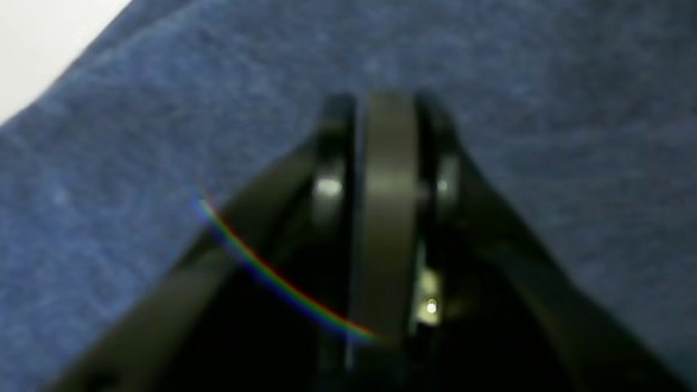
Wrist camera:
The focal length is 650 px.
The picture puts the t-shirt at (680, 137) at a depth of 5.3 inches.
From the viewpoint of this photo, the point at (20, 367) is 5.0 inches away.
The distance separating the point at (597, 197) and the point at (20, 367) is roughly 4.6 inches.
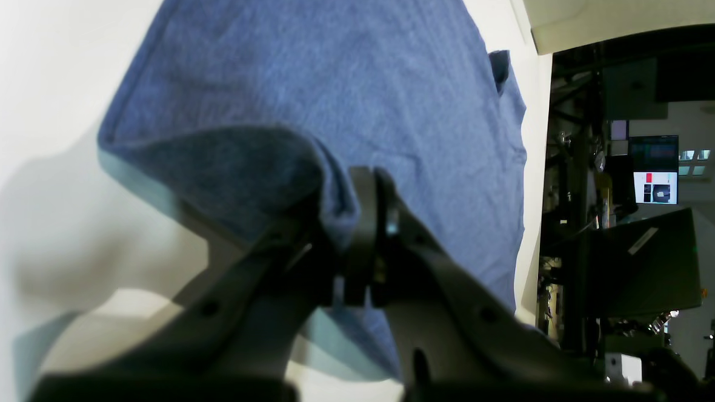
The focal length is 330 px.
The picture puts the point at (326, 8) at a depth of 10.2 inches.
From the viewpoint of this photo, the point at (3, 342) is 5.1 inches away.
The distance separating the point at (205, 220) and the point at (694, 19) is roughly 37.7 inches.
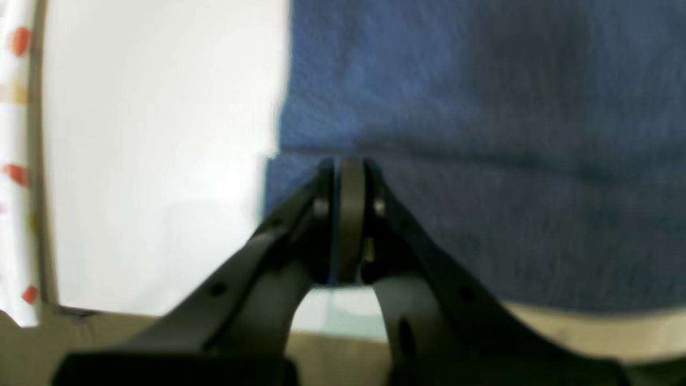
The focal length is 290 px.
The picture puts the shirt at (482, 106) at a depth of 5.6 inches.
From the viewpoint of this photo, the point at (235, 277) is 2.6 inches away.
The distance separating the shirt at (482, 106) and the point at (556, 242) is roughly 3.3 inches.
